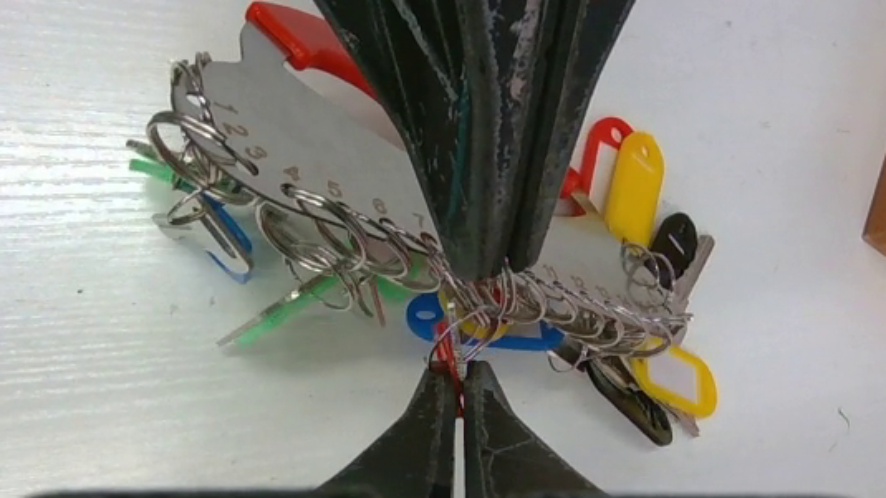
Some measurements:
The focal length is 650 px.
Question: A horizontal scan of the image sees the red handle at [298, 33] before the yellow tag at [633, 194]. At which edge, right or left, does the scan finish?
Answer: Right

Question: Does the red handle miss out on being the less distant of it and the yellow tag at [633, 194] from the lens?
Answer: No

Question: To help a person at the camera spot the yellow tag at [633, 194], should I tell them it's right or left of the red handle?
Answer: Right

